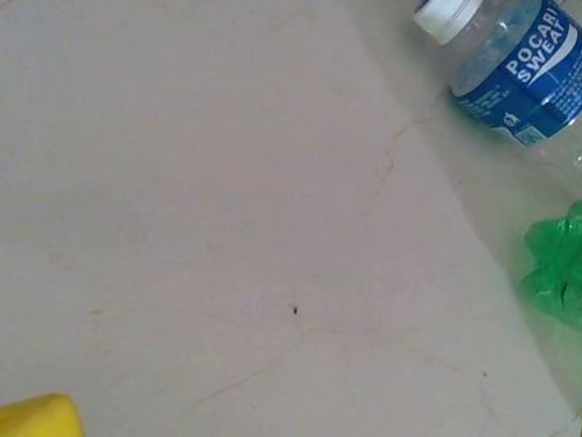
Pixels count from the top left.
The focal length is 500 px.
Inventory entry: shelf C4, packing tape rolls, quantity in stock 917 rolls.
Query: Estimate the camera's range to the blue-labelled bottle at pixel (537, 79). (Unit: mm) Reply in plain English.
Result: Estimated at 226 millimetres.
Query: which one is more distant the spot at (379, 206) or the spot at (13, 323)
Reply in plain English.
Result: The spot at (379, 206) is deeper.
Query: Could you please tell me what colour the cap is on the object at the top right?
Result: White
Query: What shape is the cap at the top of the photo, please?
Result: Round, like a short cylinder
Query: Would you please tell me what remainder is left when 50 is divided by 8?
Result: The remainder is 2, since 8 times 6 is 48.
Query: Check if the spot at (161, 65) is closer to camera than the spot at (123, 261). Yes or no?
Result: No.
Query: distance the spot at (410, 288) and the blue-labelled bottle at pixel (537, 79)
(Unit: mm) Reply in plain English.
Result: Approximately 113 millimetres.
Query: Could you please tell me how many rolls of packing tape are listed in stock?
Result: The entry lists 917 rolls of packing tape in stock.
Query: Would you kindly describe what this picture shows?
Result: A pale surface with faint brownish veins holds a clear Pocari Sweat bottle with a blue label at the top right, a shiny translucent green object at the right edge, and part of a yellow object at the bottom left.
